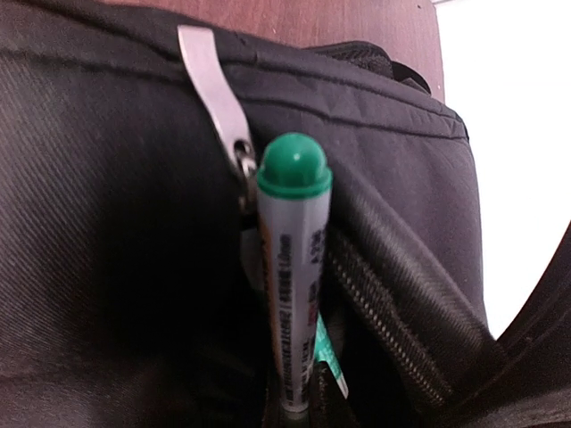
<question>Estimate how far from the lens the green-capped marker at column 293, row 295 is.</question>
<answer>approx. 5.8 cm</answer>
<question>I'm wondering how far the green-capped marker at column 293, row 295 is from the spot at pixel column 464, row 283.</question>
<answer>approx. 15.6 cm</answer>
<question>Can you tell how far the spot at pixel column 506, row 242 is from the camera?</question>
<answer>approx. 39.3 cm</answer>
